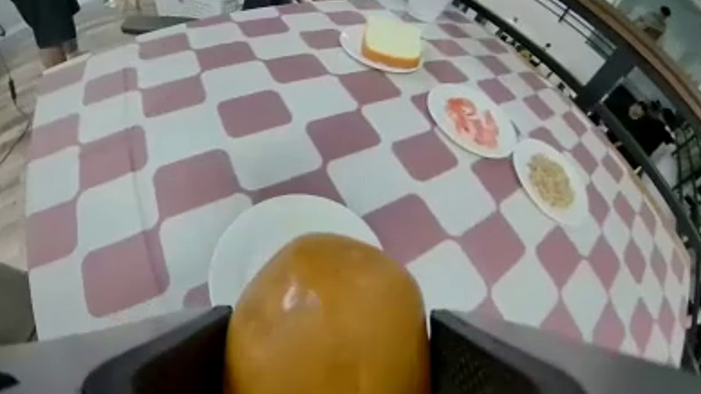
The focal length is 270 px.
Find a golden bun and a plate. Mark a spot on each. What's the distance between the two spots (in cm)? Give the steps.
Golden bun: pixel (326, 340), depth ≈ 6.3 cm
Plate: pixel (264, 235), depth ≈ 23.5 cm
Offset across the image ≈ 5.6 cm
Depth offset = 23.5 - 6.3 = 17.2 cm
Distance = √(offset across the image² + depth offset²) = √(5.6² + 17.2²) = 18.1 cm
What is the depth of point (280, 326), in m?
0.065
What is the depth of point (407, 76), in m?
0.415
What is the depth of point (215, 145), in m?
0.286
